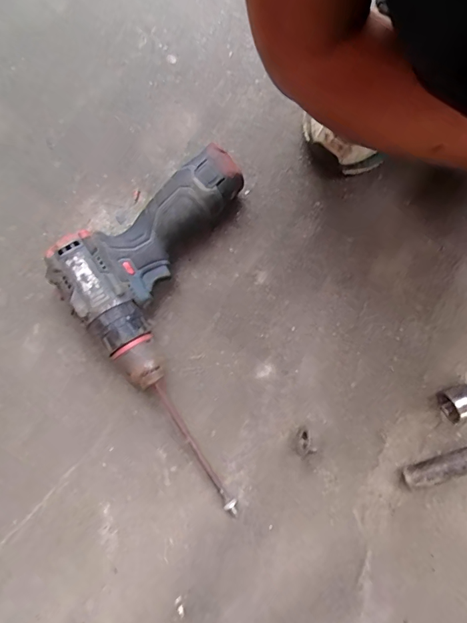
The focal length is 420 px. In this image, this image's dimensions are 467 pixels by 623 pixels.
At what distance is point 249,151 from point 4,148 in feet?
0.828

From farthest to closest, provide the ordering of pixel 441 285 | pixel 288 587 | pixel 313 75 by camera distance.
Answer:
pixel 441 285, pixel 288 587, pixel 313 75

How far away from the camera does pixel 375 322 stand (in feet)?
1.347

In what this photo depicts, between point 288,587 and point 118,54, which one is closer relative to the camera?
point 288,587

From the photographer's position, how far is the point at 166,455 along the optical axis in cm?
38.8

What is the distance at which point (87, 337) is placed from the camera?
1.343ft

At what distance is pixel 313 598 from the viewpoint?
36.4cm

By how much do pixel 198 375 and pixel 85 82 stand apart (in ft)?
1.087

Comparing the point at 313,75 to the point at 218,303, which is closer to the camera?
the point at 313,75

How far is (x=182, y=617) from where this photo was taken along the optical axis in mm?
361

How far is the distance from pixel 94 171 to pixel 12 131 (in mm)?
94

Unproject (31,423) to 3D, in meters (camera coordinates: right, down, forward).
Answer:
(-0.187, 0.104, 0.391)

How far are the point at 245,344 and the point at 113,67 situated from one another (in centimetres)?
32.6

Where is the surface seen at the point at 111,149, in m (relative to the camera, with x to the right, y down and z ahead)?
(-0.126, -0.169, 0.441)

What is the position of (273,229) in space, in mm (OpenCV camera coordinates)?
(41, -84, 431)

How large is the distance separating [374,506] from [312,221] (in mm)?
274

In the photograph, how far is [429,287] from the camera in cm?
41.5

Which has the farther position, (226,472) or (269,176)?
(269,176)

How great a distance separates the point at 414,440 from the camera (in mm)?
393

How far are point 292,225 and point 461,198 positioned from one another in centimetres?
17.6

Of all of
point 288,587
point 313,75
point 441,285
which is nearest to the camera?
point 313,75

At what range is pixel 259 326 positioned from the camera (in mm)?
412

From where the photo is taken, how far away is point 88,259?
36.8 centimetres
